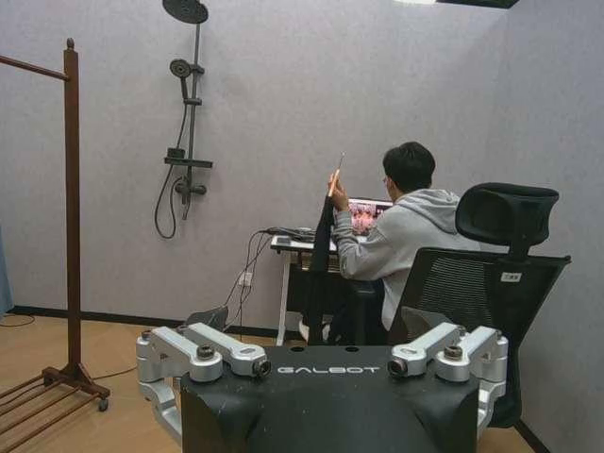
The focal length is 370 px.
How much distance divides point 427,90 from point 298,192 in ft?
3.366

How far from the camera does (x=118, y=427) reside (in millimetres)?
1570

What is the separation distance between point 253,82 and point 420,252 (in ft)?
5.574

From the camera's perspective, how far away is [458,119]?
7.576ft

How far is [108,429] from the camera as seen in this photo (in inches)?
60.89

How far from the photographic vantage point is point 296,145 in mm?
2338

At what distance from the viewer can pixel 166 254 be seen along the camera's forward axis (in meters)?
2.447

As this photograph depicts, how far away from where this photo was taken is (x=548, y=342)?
164.7 cm

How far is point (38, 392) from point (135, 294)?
851mm

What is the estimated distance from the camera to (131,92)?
7.522 ft

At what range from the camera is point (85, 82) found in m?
2.285

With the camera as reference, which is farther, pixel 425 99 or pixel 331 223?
pixel 425 99

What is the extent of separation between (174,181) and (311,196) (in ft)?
2.918

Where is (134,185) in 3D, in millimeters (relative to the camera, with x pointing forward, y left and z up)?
(2379, 1049, 281)

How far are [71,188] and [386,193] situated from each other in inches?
67.66

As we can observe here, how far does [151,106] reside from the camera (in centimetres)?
230.5

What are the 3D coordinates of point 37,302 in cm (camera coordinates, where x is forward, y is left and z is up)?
(250.1, 177.1, -50.2)

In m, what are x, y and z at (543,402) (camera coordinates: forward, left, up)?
(1.651, -1.110, -0.784)

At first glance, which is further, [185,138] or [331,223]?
[185,138]

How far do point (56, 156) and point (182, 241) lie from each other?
0.966 m
